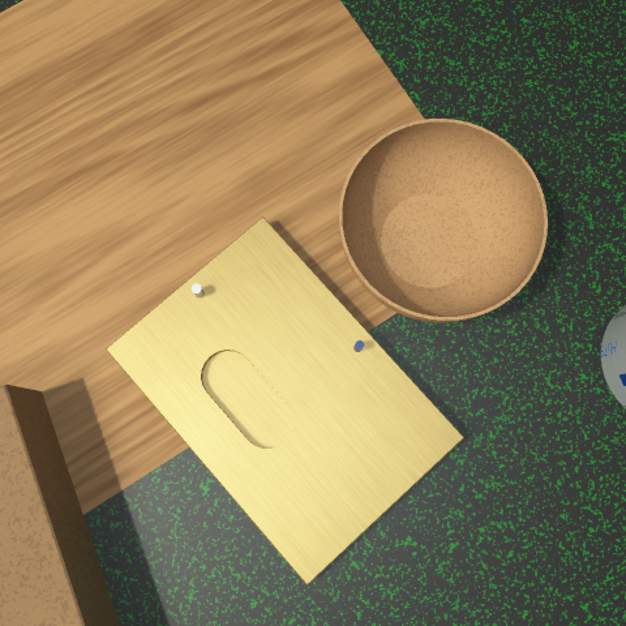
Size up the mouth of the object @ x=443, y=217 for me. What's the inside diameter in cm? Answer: 9
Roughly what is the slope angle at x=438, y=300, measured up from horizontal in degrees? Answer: 43
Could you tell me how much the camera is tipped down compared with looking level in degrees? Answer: 80
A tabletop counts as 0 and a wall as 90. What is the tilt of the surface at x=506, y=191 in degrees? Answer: 61
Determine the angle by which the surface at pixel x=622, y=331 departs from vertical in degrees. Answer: 0
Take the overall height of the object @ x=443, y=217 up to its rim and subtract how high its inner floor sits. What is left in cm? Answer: 4
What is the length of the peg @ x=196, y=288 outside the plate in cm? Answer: 1
